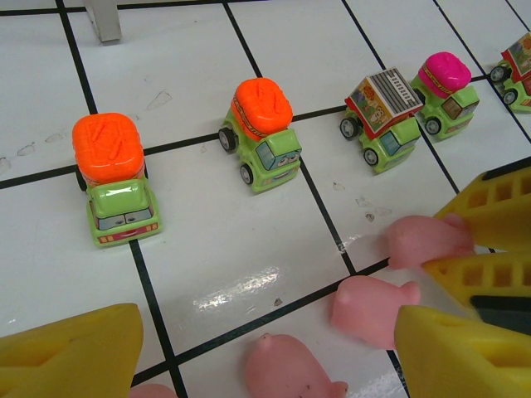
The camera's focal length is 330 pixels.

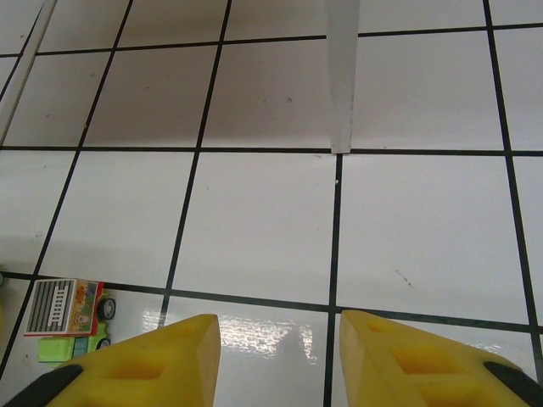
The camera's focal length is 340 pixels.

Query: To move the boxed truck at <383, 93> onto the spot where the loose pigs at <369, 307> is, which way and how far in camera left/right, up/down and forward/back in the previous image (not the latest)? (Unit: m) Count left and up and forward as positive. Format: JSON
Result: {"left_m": 0.019, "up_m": -0.107, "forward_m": -0.034}
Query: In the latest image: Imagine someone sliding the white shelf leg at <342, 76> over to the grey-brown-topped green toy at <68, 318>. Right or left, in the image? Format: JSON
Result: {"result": "left"}
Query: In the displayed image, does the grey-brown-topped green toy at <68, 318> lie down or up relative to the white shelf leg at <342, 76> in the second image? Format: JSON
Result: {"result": "down"}
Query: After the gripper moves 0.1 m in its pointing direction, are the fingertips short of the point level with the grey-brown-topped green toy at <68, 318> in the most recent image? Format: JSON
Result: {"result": false}
